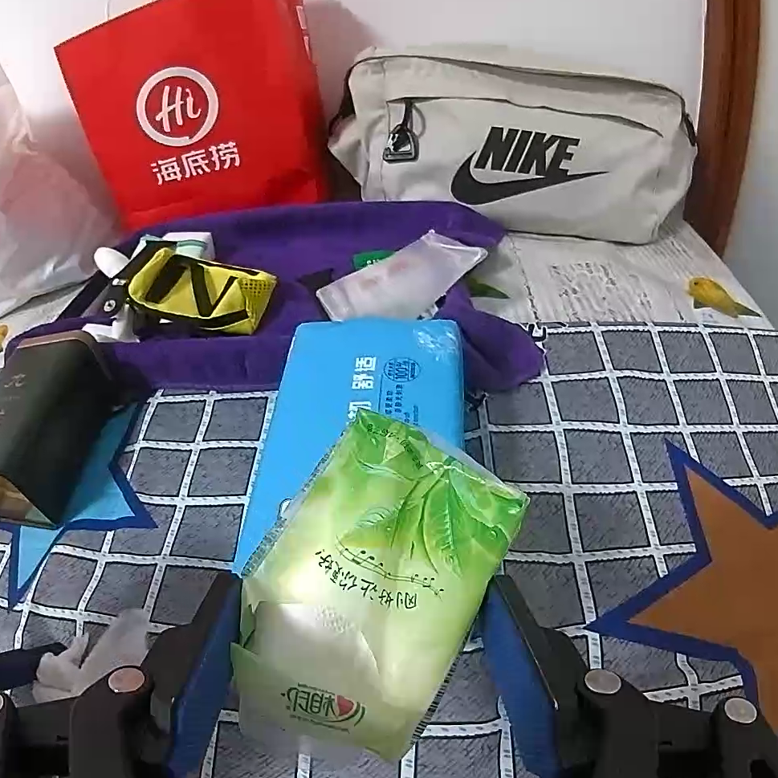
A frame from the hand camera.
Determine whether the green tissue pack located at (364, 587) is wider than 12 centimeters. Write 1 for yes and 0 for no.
0
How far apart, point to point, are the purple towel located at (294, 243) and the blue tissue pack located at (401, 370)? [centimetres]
27.2
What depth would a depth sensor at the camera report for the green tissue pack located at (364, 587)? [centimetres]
11.2
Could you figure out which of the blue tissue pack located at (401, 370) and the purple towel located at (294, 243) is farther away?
purple towel
